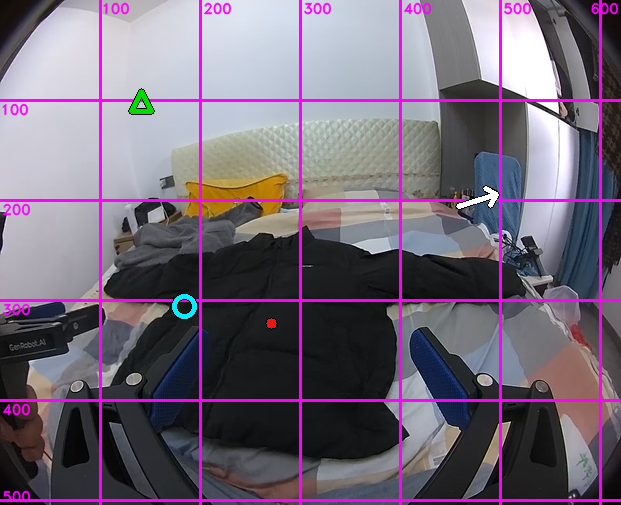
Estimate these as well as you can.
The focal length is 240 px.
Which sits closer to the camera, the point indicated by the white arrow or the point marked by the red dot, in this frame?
The point marked by the red dot
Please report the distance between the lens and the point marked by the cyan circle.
Approximately 568 millimetres
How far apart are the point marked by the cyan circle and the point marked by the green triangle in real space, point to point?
Approximately 1773 millimetres
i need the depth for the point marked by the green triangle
Approximately 1195 millimetres
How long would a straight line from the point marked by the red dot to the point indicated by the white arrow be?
Approximately 1223 millimetres
